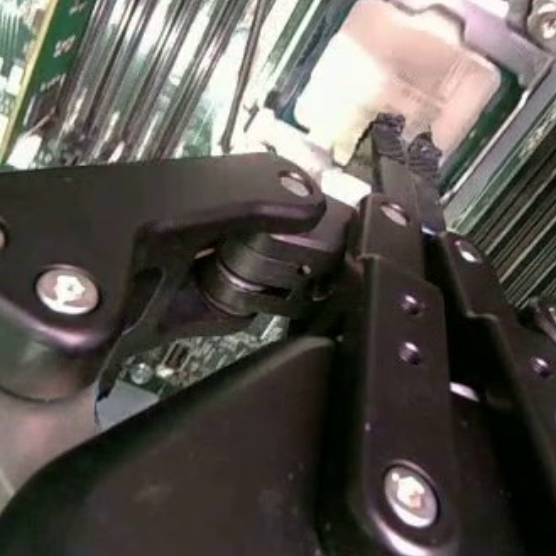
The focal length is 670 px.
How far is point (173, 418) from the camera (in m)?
0.067
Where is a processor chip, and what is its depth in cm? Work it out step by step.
Position in the image: (392, 59)
Edges: (329, 46), (464, 136)
Size in pixels = √((464 − 329)² + (136 − 46)²) = 162 px
Actual size ≈ 4.3 cm
Depth = focal length × actual size / size in pixels = 670 × 4.3 / 162 = 17.8 cm
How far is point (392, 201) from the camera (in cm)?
12.6
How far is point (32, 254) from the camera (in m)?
0.072
